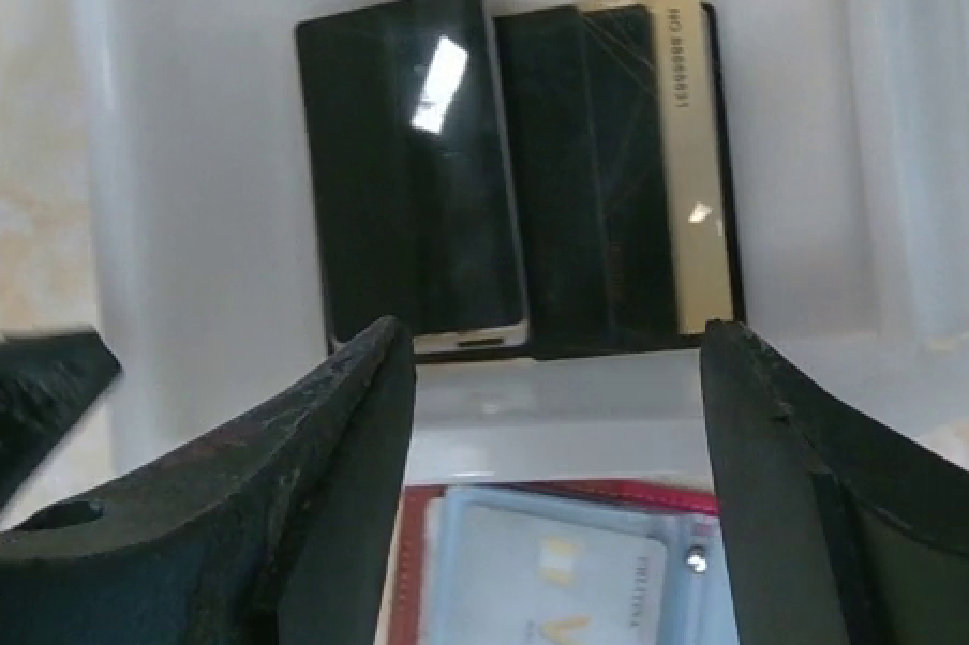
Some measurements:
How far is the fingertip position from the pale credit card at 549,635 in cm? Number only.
12.5
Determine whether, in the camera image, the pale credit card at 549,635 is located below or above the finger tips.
below
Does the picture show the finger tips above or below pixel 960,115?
below
